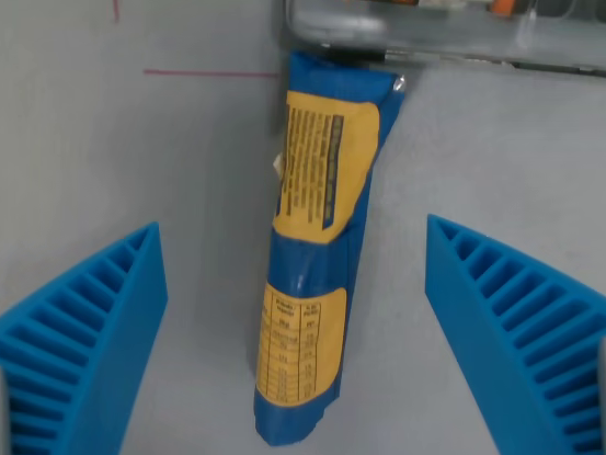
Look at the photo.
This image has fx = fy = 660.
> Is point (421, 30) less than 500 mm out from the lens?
yes
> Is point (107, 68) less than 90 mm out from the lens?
no
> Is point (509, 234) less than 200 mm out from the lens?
no
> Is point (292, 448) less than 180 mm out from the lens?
no
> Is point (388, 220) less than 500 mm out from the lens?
yes
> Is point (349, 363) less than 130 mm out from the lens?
no
